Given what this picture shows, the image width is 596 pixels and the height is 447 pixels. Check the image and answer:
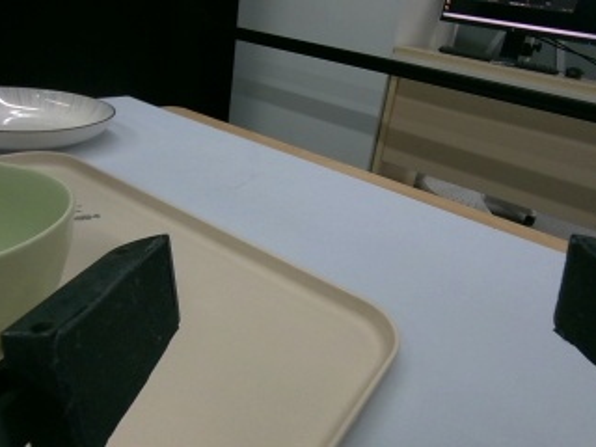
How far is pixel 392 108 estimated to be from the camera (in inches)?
56.67

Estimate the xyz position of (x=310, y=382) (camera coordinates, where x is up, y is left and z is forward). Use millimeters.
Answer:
(-81, -7, 205)

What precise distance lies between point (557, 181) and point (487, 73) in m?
0.407

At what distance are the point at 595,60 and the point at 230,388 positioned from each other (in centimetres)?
181.1

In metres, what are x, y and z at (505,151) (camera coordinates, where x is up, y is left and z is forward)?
(0.234, -0.676, 1.263)

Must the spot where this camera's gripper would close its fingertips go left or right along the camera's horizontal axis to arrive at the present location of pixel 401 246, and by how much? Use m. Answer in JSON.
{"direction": "right", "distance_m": 0.073}

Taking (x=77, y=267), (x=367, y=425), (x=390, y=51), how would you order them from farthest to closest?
(x=390, y=51)
(x=77, y=267)
(x=367, y=425)

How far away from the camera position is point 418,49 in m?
1.305

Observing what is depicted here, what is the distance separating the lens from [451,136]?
4.431ft

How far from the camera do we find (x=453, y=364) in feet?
0.749

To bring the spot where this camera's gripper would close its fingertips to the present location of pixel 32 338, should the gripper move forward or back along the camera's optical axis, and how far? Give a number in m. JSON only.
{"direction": "back", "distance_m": 0.052}

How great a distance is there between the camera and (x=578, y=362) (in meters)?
0.238

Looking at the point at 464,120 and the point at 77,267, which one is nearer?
the point at 77,267

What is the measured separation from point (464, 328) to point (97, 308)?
0.243 m

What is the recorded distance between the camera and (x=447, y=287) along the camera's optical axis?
299mm

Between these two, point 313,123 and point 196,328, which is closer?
point 196,328

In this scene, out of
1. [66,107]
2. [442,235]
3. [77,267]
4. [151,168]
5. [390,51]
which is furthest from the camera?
[390,51]

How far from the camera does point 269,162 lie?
1.634 ft

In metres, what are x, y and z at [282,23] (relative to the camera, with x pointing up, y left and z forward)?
(0.761, 0.057, 1.542)

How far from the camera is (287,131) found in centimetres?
172.4

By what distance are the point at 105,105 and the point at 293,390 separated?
0.453 metres

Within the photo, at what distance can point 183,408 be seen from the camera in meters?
0.186

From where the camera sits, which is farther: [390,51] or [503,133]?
[390,51]

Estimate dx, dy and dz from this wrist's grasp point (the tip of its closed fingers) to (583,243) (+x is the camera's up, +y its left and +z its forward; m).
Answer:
(0.003, -0.038, -0.037)

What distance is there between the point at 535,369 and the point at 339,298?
0.408ft

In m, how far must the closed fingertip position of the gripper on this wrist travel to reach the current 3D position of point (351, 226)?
0.262

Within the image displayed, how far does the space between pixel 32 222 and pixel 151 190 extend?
0.149 meters
